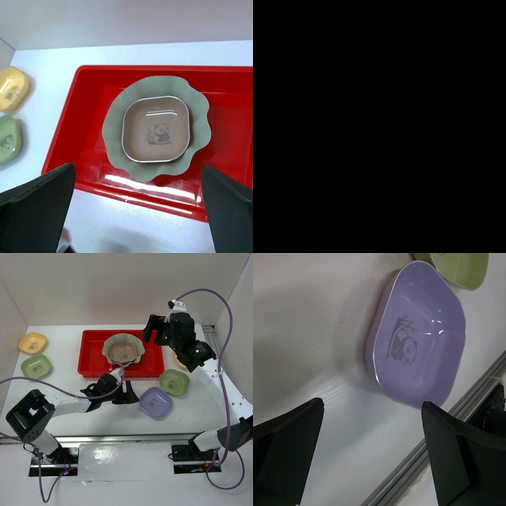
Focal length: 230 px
(1) How far does the hand have to reach forward to get level with the bin seen at (235, 118)? Answer in centimetres. Return JSON.
Solution: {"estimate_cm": 26.3}
(2) how far sideways is the pink dish seen at (156, 129) from the tool tip
Answer in centimetres. Return JSON. Positive means left.
Solution: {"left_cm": -2.8}
(3) Would you say the big green dish seen at (199, 126) is less than 18cm from the gripper's fingertips? Return JSON.
Solution: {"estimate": false}
(4) What's the distance from my viewpoint to the pink dish seen at (156, 129)? Answer in centimetres. Return JSON.
Solution: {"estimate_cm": 51.4}
(5) Is the bin seen at (235, 118) positioned to the left or right of the gripper in this frame? Return JSON.
Solution: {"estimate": "right"}
